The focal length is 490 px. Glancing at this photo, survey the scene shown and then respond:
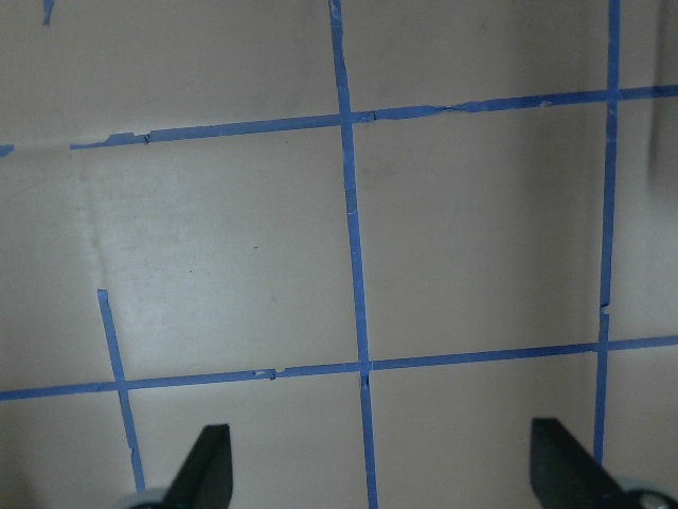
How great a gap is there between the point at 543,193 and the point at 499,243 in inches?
2.37

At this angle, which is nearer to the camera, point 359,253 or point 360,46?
point 360,46

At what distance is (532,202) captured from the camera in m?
0.457

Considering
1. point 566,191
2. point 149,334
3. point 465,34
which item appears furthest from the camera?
point 149,334

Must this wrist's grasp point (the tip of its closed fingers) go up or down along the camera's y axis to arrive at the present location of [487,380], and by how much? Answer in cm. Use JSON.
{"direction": "down", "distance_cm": 6.9}

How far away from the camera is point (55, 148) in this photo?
44.4 cm

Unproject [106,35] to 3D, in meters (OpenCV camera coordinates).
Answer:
(-0.202, -0.188, 0.422)

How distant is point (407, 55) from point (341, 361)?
0.959 ft

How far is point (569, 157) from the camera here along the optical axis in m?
0.448

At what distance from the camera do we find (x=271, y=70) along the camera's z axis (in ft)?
1.410

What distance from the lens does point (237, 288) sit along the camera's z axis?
18.72 inches

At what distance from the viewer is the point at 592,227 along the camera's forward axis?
1.519ft

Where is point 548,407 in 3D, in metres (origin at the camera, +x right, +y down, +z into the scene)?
(0.213, 0.157, 0.506)

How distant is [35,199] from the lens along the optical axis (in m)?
0.454

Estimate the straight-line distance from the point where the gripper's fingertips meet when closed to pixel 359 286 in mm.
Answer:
317

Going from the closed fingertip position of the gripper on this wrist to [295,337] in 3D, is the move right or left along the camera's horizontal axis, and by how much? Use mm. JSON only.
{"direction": "left", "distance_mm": 57}

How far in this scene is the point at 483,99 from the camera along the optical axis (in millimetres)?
436

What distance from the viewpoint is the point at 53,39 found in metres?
0.422

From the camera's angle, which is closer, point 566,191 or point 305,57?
point 305,57

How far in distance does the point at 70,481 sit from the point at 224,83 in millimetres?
445

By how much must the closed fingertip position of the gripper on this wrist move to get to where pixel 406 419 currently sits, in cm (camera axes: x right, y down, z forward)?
(5.5, 11.2, 34.8)

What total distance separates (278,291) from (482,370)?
22.0 centimetres

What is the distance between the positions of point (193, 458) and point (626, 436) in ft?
1.754

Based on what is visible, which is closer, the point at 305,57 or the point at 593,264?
the point at 305,57

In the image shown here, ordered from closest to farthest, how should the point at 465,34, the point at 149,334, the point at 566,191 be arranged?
the point at 465,34, the point at 566,191, the point at 149,334

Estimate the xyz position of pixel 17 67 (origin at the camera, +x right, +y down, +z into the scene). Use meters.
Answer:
(-0.283, -0.163, 0.427)

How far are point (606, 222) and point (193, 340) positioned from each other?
0.412 metres
